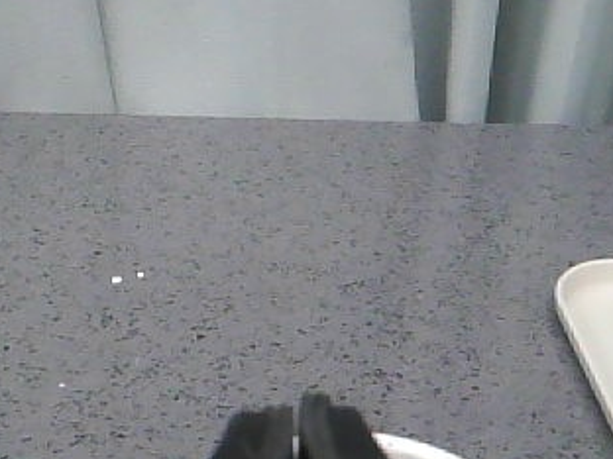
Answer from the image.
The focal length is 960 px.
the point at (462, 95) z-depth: 60 cm
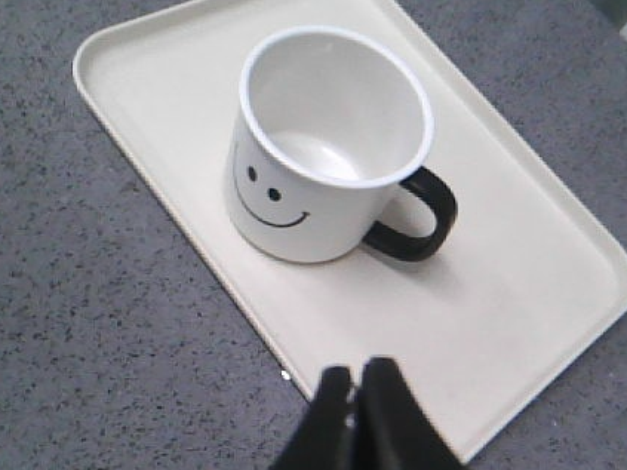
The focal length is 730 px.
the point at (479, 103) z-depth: 47 cm
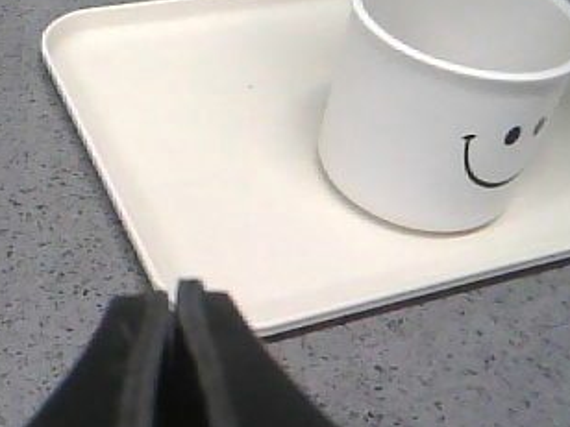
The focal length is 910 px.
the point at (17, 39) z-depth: 45 cm
